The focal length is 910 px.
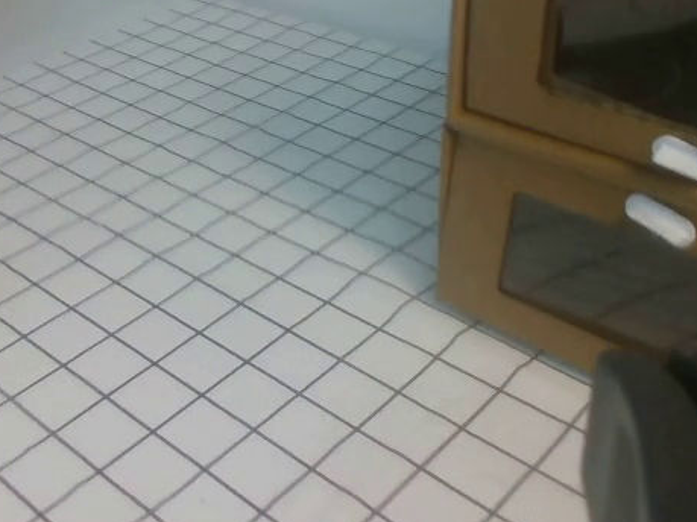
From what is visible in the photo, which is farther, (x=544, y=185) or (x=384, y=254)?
(x=384, y=254)

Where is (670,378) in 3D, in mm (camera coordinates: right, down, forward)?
(36, 13, 105)

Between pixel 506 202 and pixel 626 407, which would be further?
pixel 506 202

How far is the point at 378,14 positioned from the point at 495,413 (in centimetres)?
58.2

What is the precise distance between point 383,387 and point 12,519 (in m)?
0.226

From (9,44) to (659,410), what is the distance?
1126mm

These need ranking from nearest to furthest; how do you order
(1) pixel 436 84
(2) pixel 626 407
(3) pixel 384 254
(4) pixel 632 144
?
(2) pixel 626 407 → (4) pixel 632 144 → (3) pixel 384 254 → (1) pixel 436 84

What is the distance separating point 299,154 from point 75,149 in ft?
0.726

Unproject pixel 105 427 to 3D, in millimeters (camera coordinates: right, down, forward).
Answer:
(-149, 102, 561)

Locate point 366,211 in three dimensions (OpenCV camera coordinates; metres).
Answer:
(0.015, -0.039, 0.730)

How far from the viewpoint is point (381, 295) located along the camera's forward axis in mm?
643

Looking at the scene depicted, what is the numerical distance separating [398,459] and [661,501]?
1.481ft

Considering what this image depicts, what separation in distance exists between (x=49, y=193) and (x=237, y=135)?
7.04 inches

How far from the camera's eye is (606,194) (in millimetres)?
474

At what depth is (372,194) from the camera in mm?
750

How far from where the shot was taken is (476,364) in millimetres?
577

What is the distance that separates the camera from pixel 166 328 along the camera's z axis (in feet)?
2.078

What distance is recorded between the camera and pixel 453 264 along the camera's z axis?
58.6cm

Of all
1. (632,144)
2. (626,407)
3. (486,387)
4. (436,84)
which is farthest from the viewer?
(436,84)

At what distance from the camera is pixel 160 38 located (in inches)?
42.06

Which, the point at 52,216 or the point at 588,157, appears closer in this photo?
the point at 588,157

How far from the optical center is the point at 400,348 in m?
0.596

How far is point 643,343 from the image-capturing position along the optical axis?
0.516m
